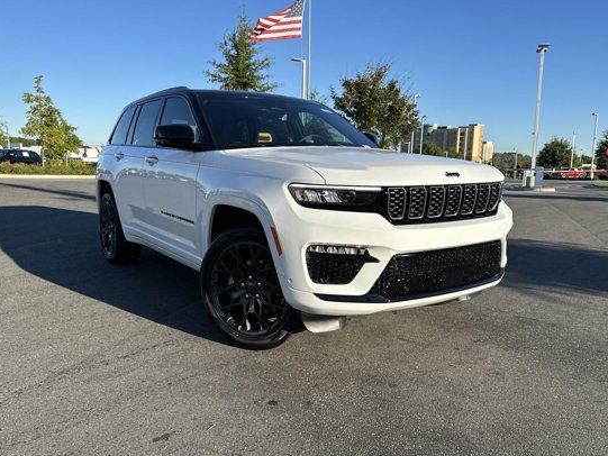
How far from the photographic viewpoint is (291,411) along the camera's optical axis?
9.15ft

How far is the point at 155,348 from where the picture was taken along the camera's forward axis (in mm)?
3581

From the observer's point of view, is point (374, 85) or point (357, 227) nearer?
point (357, 227)

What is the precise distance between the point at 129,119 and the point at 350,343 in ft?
12.5

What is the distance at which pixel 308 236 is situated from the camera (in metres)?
2.93

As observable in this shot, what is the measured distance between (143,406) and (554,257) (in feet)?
20.1

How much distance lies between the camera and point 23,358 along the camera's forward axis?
3.40 m

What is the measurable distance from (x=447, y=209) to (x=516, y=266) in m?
3.62

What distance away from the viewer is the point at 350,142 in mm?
4708

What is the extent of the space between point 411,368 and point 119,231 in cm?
388

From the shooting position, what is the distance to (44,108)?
31.8 metres

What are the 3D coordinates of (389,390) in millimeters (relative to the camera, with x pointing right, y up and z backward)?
(511, -971, -3046)

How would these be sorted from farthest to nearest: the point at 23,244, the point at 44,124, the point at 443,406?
the point at 44,124, the point at 23,244, the point at 443,406

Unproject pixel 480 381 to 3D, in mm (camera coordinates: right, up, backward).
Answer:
(1102, -958, -3181)

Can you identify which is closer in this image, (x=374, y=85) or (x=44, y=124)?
(x=374, y=85)

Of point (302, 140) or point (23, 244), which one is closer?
point (302, 140)

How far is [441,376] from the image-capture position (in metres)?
3.23

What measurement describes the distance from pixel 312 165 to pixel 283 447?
1.59 m

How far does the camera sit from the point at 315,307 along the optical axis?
2963mm

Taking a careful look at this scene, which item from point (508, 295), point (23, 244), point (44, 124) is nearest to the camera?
point (508, 295)

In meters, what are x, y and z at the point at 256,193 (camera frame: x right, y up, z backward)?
(-0.30, 0.22, -3.21)

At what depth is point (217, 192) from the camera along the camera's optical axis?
11.9ft

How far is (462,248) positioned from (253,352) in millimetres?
1575
